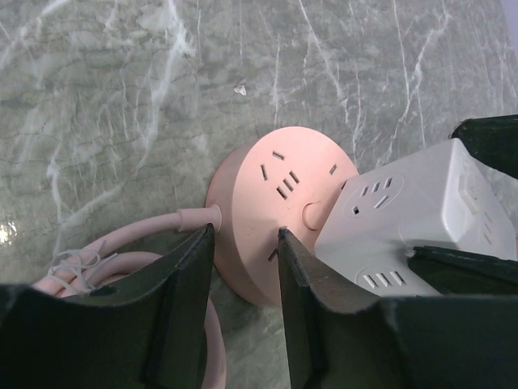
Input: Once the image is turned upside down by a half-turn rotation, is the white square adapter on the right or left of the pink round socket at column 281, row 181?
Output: Left
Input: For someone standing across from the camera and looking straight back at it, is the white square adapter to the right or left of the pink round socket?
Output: Left
